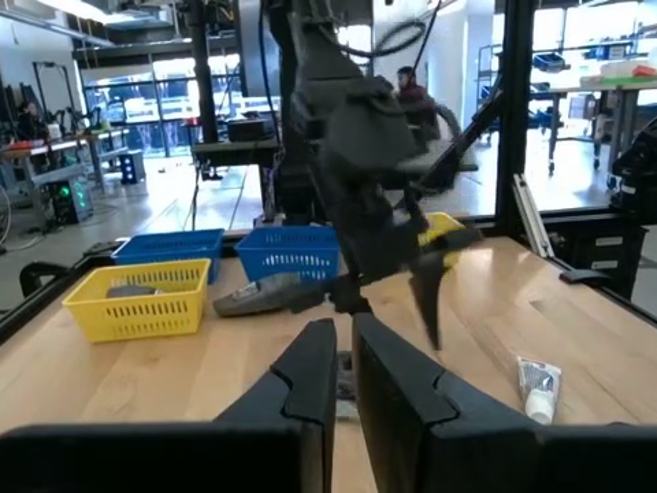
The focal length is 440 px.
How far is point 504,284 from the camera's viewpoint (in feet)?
1.94

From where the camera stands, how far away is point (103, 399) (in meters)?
0.40

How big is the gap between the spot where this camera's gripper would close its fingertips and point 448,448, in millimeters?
56

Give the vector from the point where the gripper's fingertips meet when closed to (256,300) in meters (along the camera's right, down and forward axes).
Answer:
(-0.090, 0.045, 0.421)

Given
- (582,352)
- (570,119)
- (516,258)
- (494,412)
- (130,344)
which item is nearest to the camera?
(494,412)

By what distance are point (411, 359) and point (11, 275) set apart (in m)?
3.29

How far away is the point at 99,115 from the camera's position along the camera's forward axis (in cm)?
407.1

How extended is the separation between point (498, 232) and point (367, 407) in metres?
0.74

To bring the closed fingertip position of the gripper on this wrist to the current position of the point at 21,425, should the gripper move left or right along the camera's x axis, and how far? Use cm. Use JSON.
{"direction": "left", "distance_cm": 27.2}

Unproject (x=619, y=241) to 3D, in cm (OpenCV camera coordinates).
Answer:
(49.3, -0.8, 78.4)

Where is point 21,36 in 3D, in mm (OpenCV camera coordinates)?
(-2859, -1956, 3915)

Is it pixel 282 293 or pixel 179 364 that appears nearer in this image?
pixel 179 364

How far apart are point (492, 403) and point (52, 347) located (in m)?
0.55

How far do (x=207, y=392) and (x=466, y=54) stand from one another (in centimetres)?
401.6

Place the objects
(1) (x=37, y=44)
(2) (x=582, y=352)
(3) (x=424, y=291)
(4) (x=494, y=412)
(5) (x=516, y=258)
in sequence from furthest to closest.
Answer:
(1) (x=37, y=44), (5) (x=516, y=258), (2) (x=582, y=352), (3) (x=424, y=291), (4) (x=494, y=412)

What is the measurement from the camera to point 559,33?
11.620 feet

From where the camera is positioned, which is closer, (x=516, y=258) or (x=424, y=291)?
(x=424, y=291)

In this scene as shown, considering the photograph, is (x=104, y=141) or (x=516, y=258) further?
(x=104, y=141)

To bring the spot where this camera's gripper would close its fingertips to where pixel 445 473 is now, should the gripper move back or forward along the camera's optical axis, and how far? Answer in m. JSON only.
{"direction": "back", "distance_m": 0.055}

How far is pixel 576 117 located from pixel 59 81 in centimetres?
461.1

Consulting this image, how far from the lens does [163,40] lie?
4.04 meters

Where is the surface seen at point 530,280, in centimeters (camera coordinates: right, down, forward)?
(26.4, 4.5, 60.1)

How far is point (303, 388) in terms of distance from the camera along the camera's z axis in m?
0.07

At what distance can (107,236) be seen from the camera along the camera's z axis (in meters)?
3.19

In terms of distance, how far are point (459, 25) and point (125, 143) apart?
3.22m

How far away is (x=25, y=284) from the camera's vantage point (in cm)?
65.7

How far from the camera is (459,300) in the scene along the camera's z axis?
55.3 centimetres
